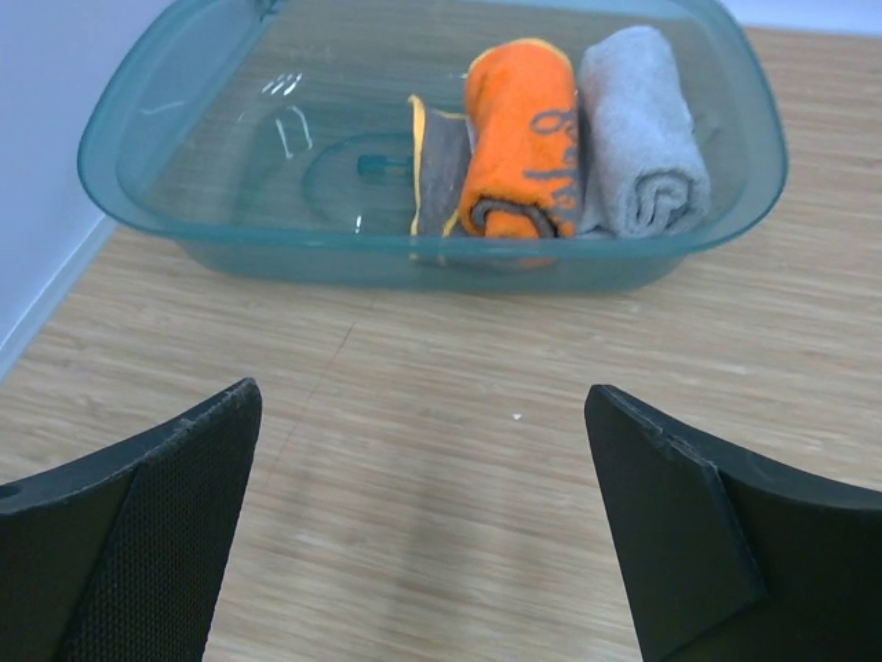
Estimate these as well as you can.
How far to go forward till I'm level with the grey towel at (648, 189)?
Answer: 15.6 cm
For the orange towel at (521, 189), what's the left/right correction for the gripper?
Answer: 4.5 cm right
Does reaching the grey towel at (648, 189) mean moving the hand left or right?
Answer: Right
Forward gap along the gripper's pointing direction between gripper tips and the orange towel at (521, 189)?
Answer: 15.1 cm
